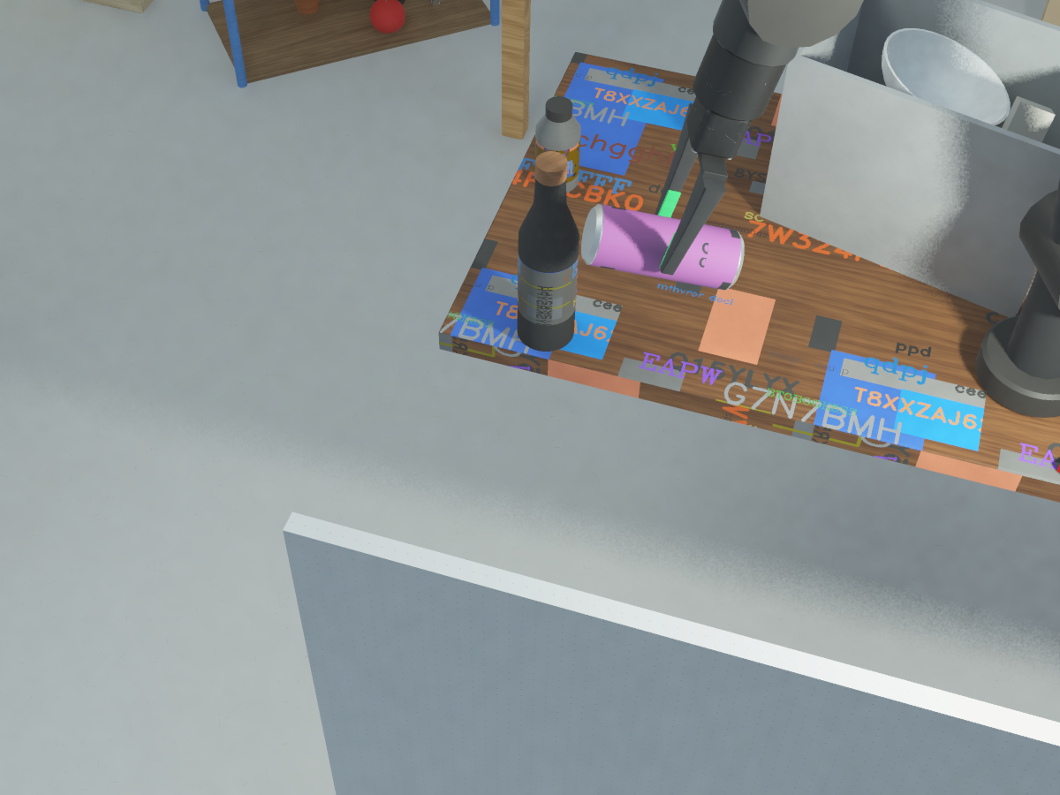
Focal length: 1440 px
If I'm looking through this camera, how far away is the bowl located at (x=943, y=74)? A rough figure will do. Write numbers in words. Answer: one hundred fifty-seven centimetres
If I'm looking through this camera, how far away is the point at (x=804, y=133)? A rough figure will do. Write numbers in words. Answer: one hundred fifty-three centimetres
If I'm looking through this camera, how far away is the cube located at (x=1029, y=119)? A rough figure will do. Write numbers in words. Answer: one hundred forty-five centimetres
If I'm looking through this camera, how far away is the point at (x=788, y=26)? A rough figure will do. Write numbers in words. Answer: one hundred four centimetres
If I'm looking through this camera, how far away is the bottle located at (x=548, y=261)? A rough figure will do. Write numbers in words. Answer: one hundred forty centimetres
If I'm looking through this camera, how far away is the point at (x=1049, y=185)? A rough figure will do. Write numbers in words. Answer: one hundred forty-one centimetres
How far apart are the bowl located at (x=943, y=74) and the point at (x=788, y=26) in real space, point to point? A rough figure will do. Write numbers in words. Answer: sixty centimetres
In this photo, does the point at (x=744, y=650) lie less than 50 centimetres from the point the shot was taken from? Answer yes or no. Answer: no
